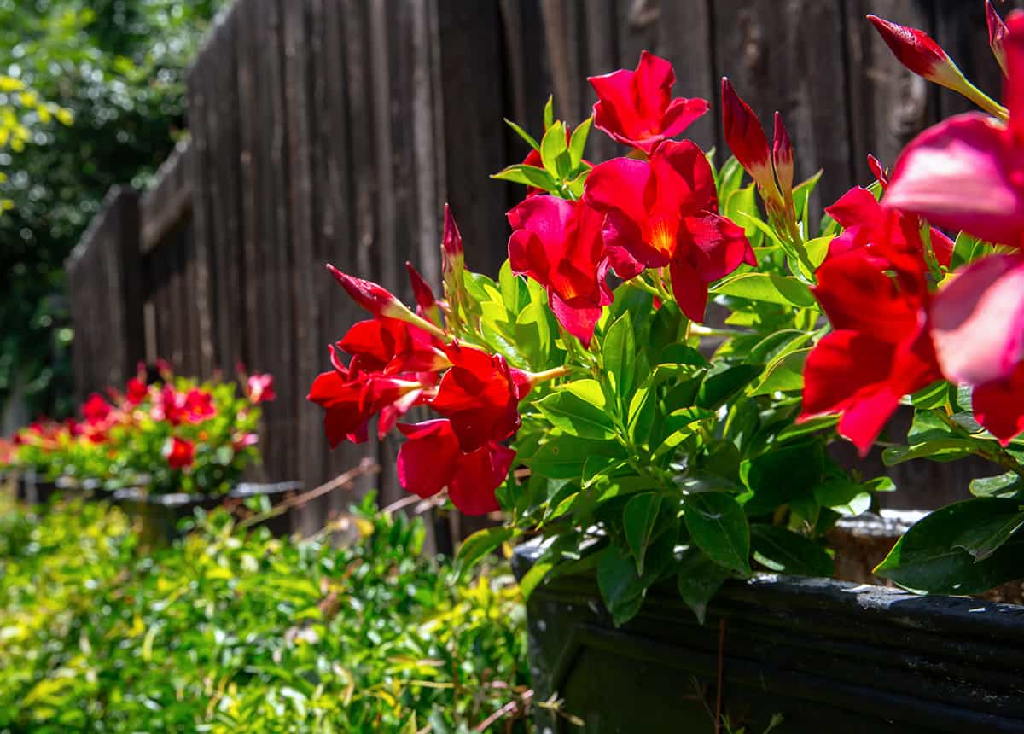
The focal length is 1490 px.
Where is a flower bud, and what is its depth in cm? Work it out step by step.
Pixel: (747, 140)
Endpoints: (722, 77), (772, 200)
Size in the image = sqrt((772 - 722)**2 + (200 - 77)**2) = 133 px
Real size ~ 7.2 cm
Distance from the camera = focal length * real size / size in the image = 1490 * 7.2 / 133 = 80.7 cm
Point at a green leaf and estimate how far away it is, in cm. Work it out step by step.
Pixel: (767, 288)
Endpoints: (712, 287), (813, 295)
Size in the image = sqrt((813 - 712)**2 + (295 - 287)**2) = 101 px
Real size ~ 5.9 cm
Distance from the camera = focal length * real size / size in the image = 1490 * 5.9 / 101 = 87.0 cm
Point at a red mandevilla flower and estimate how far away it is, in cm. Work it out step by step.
Pixel: (869, 344)
Endpoints: (860, 452), (879, 256)
Size in the image = sqrt((879 - 860)**2 + (452 - 256)**2) = 197 px
Real size ~ 8.2 cm
Distance from the camera = focal length * real size / size in the image = 1490 * 8.2 / 197 = 62.0 cm
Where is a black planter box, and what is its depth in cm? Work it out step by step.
Pixel: (186, 504)
Endpoints: (129, 515), (301, 486)
Size in the image = sqrt((301 - 129)**2 + (515 - 486)**2) = 174 px
Real size ~ 32.9 cm
Distance from the camera = focal length * real size / size in the image = 1490 * 32.9 / 174 = 281.7 cm
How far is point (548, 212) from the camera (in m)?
0.824
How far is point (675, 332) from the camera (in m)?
0.927
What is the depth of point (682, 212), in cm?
79.1
